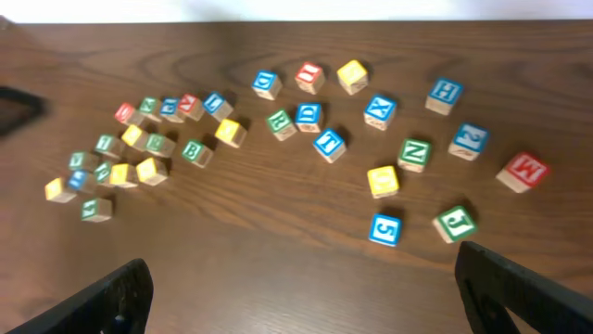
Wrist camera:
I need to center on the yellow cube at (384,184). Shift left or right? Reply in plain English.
Compared with the jaws, the yellow cube at (384,184) is off to the right.

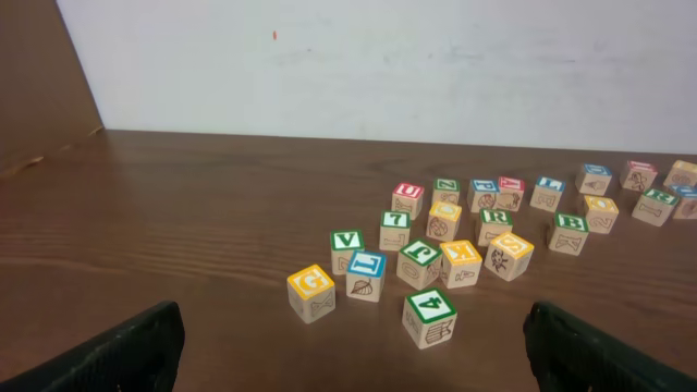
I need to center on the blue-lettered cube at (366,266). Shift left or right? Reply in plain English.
Compared with the jaws, the blue-lettered cube at (366,266) is off to the right.

